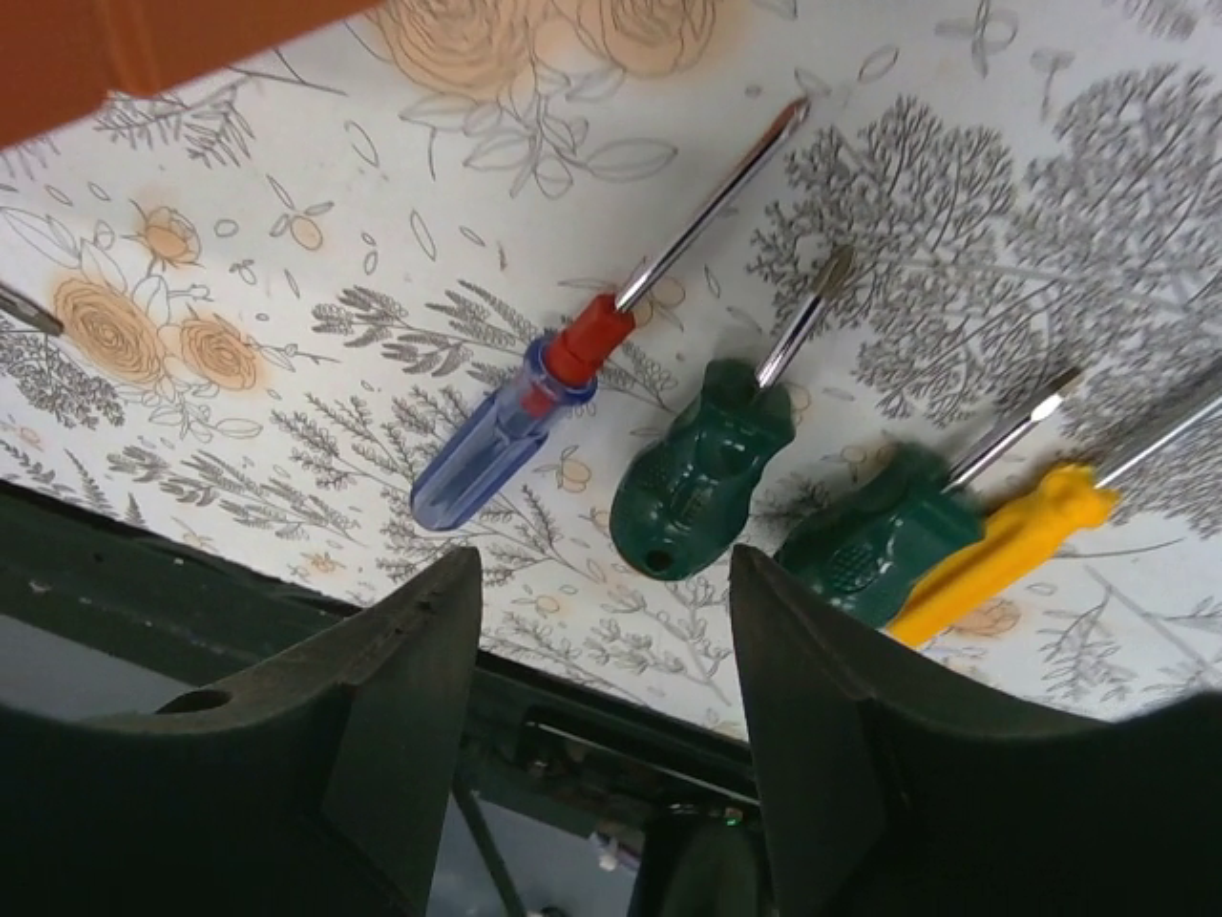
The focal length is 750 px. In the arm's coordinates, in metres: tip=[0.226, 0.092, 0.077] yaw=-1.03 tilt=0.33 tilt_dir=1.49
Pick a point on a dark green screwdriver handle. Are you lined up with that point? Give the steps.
Dark green screwdriver handle: at (680, 507)
Where the gripper would land: (674, 387)
Offset right in the picture ≈ 0.009 m
Offset up in the picture ≈ -0.014 m
Picture right, in the arm's axes = (cos(yaw), sin(yaw)) = (cos(-1.03), sin(-1.03)) = (0.515, -0.857)
Picture up, in the arm's axes = (-sin(yaw), cos(yaw)) = (0.857, 0.515)
Move = offset right · picture right + offset up · picture up = 0.009 · (0.515, -0.857) + (-0.014) · (0.857, 0.515) = (-0.007, -0.015) m
Target = tip + move = (0.226, 0.092) + (-0.007, -0.015) = (0.219, 0.077) m
Distance to move = √((-0.007)² + (-0.015)²) = 0.017 m
Lined up (within 0.02 m)? 0.017 < 0.02, so yes
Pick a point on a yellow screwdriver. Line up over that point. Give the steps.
Yellow screwdriver: at (1024, 533)
Where the gripper would land: (674, 387)
Offset right in the picture ≈ 0.091 m
Offset up in the picture ≈ -0.018 m
Picture right, in the arm's axes = (cos(yaw), sin(yaw)) = (cos(-1.03), sin(-1.03)) = (0.515, -0.857)
Picture up, in the arm's axes = (-sin(yaw), cos(yaw)) = (0.857, 0.515)
Move = offset right · picture right + offset up · picture up = 0.091 · (0.515, -0.857) + (-0.018) · (0.857, 0.515) = (0.031, -0.087) m
Target = tip + move = (0.226, 0.092) + (0.031, -0.087) = (0.257, 0.005) m
Distance to move = √(0.031² + (-0.087)²) = 0.092 m
Lined up before the move (within 0.02 m)? 0.092 ≥ 0.02, so no
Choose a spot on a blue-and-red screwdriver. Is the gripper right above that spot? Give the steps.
Blue-and-red screwdriver: at (516, 419)
Where the gripper would land: (674, 387)
Offset right in the picture ≈ -0.038 m
Offset up in the picture ≈ -0.005 m
Picture right, in the arm's axes = (cos(yaw), sin(yaw)) = (cos(-1.03), sin(-1.03)) = (0.515, -0.857)
Picture up, in the arm's axes = (-sin(yaw), cos(yaw)) = (0.857, 0.515)
Move = offset right · picture right + offset up · picture up = -0.038 · (0.515, -0.857) + (-0.005) · (0.857, 0.515) = (-0.024, 0.030) m
Target = tip + move = (0.226, 0.092) + (-0.024, 0.030) = (0.202, 0.122) m
Distance to move = √((-0.024)² + 0.030²) = 0.038 m
Lined up (within 0.02 m)? 0.038 ≥ 0.02, so no
